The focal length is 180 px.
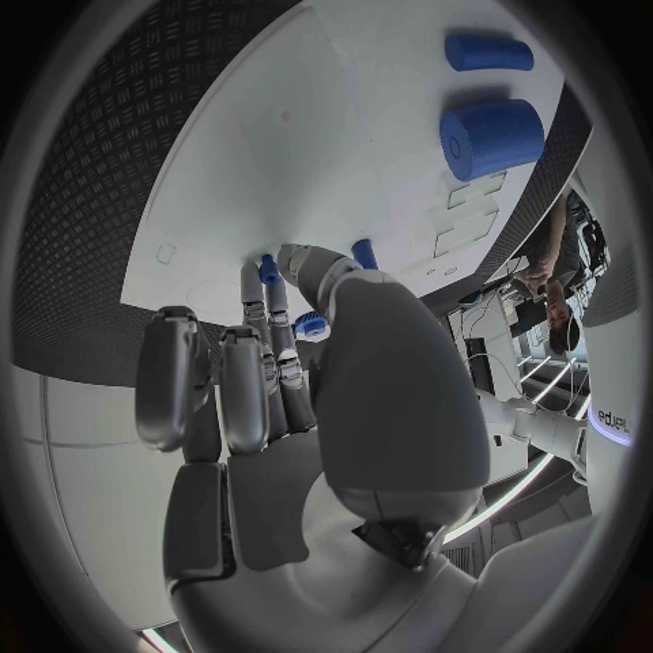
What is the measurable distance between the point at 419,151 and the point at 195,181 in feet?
0.41

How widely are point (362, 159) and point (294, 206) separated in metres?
0.05

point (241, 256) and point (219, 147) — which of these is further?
point (241, 256)

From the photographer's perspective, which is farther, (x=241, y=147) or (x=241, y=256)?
(x=241, y=256)

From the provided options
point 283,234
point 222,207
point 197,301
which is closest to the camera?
point 222,207

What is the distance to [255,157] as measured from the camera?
0.234 ft

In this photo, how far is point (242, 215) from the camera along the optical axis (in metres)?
0.10

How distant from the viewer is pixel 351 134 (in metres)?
0.07

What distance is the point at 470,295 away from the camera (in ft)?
1.81

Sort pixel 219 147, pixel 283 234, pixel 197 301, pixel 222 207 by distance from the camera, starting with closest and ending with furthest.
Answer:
pixel 219 147 → pixel 222 207 → pixel 283 234 → pixel 197 301

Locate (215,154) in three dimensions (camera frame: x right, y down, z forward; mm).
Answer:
(-50, -64, 63)

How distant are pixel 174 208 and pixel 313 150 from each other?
8.2 centimetres

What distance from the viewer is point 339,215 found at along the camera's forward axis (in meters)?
0.12

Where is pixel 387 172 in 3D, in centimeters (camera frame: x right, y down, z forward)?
(4.0, -7.4, 9.2)

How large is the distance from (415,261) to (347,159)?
154 millimetres

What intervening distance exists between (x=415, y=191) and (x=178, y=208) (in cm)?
15.4

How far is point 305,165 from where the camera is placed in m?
0.08

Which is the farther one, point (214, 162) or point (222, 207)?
point (222, 207)

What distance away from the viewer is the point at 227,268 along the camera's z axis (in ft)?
0.45

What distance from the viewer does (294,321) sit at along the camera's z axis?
0.27m

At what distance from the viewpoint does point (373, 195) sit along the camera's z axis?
10.7cm

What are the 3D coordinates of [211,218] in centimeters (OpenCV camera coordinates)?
(-6.7, -5.2, 9.2)

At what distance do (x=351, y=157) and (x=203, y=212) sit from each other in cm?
8.8
